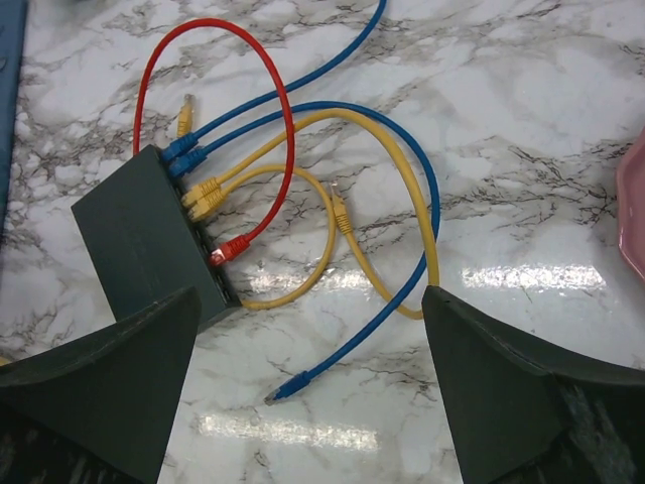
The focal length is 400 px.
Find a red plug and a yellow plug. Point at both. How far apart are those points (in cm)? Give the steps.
Red plug: pixel (236, 246), depth ≈ 31.0 cm
Yellow plug: pixel (341, 216), depth ≈ 30.4 cm
Offset across the image ≈ 8.5 cm
Depth offset = 31.0 − 30.4 = 0.6 cm
Distance = √(offset across the image² + depth offset²) = √(8.5² + 0.6²) = 8.5 cm
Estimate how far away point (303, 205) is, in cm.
32.7
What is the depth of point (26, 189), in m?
0.422
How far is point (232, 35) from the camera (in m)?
0.377
